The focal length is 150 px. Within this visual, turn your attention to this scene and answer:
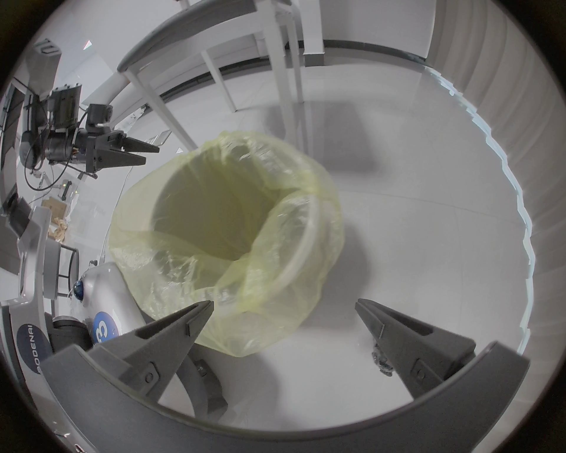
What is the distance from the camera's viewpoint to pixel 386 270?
31.4cm

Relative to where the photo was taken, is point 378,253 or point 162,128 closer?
point 378,253

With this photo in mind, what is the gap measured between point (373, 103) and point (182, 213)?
837 mm

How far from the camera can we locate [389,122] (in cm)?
45.4

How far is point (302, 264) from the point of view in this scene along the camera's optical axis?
126 mm

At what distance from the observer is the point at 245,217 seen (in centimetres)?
29.8

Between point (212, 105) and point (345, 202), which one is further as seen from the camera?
point (212, 105)

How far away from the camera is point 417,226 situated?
325mm

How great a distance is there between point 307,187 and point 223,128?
26.70 inches

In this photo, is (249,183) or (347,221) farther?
(347,221)

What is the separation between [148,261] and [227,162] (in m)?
0.167

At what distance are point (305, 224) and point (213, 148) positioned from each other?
17.8cm

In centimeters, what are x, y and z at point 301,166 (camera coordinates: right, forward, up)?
(1.9, 15.2, 6.3)

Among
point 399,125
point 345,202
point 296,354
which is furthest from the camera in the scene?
point 399,125

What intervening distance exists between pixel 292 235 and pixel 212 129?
2.493ft

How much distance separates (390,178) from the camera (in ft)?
1.250

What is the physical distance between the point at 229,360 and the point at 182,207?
1.273 ft

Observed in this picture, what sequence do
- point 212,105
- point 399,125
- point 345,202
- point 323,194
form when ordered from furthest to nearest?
point 212,105
point 399,125
point 345,202
point 323,194

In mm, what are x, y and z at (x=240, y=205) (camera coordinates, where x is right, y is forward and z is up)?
(-79, 276, 39)

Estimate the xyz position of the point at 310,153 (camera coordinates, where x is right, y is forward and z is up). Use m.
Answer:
(0.090, 0.457, 0.234)

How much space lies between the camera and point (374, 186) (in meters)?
0.383

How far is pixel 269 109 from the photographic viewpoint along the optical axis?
58.7 centimetres

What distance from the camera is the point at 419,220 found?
32.9cm
